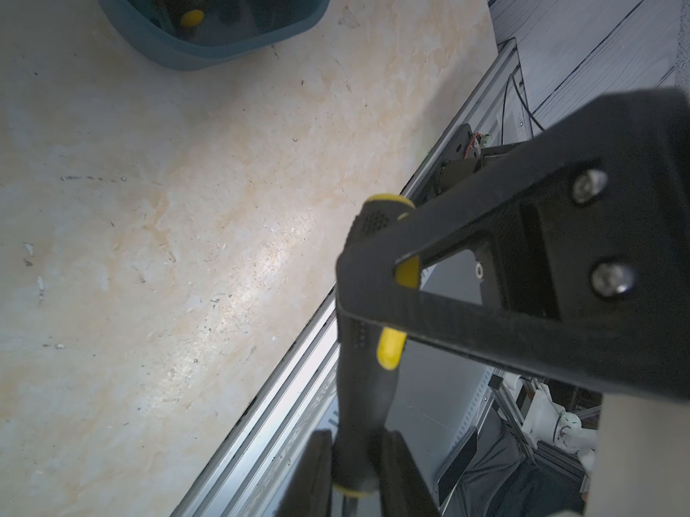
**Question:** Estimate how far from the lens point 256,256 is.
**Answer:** Depth: 11.2 inches.

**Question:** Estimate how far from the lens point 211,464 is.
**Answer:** Depth: 11.1 inches.

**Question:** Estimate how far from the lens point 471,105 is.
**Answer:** Depth: 18.8 inches.

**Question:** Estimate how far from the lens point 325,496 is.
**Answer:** Depth: 2.4 inches.

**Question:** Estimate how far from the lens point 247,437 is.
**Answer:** Depth: 11.8 inches.

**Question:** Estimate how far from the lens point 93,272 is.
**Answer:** Depth: 8.2 inches.

